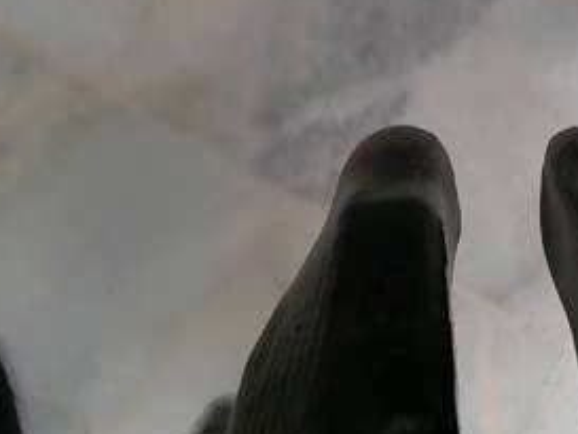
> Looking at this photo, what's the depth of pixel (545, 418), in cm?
64.9cm.
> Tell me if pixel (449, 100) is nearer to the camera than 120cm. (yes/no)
Yes.
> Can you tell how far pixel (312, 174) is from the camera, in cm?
67.3cm.
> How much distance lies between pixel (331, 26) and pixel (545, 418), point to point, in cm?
34.3cm.
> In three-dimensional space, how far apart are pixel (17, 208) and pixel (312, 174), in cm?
22.8cm.
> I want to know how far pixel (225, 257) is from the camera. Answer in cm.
68.0cm.
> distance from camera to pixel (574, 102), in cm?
64.6cm.
